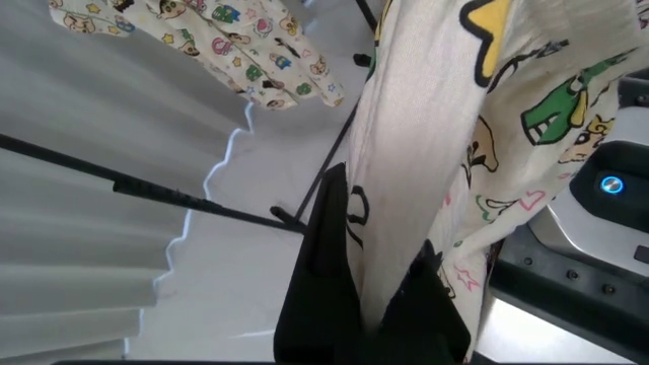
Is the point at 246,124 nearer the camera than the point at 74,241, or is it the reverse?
point at 74,241

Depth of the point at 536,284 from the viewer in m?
0.280

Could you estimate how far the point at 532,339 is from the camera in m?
0.254

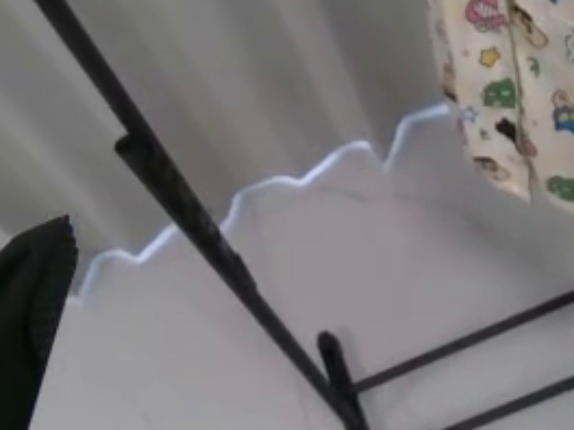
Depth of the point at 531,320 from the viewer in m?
1.173

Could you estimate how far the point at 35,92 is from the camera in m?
1.271

